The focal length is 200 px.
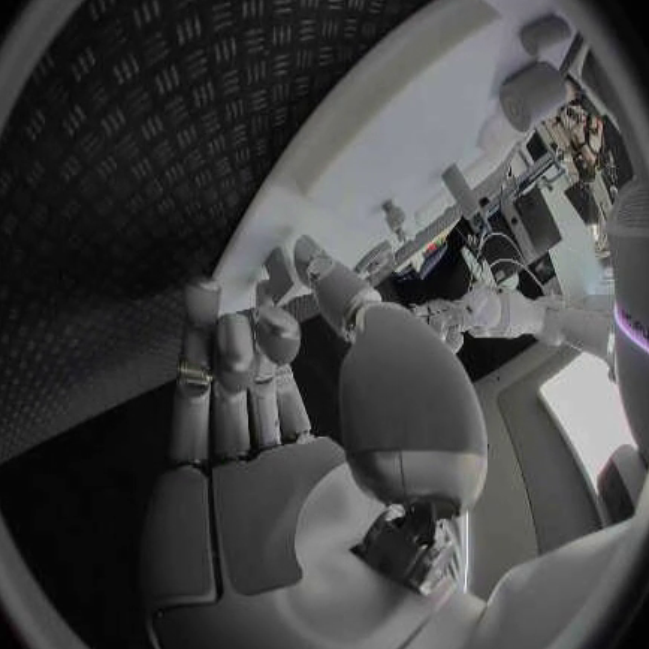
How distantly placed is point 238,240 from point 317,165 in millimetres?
51

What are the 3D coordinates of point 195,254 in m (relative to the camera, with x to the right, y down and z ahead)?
(-0.067, -0.029, 0.089)

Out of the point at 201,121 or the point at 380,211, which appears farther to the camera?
the point at 380,211

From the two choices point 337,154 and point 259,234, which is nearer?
point 337,154

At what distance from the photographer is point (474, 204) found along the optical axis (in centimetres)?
12.5

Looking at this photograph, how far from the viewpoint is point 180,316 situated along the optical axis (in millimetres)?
120

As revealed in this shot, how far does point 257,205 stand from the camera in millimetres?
84

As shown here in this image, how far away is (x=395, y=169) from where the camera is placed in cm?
9.5

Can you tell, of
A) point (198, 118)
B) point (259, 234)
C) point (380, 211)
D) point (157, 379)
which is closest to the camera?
point (198, 118)

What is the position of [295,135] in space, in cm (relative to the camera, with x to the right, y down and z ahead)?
(-1.2, -6.4, 7.0)

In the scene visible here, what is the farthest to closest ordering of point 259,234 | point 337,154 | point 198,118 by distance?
point 259,234
point 337,154
point 198,118

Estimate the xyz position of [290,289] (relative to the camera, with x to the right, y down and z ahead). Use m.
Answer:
(-0.020, -0.017, 0.118)

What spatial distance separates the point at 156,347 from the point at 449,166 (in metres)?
0.264

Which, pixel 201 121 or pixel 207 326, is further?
pixel 207 326

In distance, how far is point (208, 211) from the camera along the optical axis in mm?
74

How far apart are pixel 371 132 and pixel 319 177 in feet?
0.083

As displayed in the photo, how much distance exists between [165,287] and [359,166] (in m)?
0.112

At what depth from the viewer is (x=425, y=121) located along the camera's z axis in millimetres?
69

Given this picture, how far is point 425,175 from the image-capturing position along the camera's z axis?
0.394 ft

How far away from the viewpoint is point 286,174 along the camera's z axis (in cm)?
7.7

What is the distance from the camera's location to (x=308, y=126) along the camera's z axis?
0.064 m

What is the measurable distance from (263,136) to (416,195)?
13.9cm

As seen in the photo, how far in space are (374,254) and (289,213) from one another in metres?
0.191
